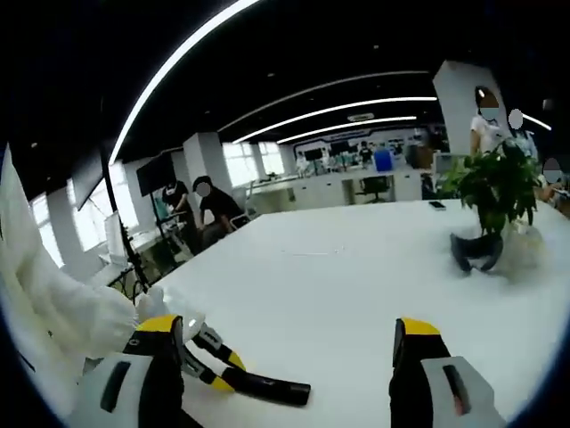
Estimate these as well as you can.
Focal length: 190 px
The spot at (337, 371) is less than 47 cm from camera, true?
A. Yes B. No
A
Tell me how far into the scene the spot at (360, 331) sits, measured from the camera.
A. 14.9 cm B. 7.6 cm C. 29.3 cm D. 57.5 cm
C
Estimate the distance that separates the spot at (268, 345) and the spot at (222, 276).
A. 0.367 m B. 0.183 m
A
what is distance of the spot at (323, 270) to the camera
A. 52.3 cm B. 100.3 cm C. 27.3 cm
A
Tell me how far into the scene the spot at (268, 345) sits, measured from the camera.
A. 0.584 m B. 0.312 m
B
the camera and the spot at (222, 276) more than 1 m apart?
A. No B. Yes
A
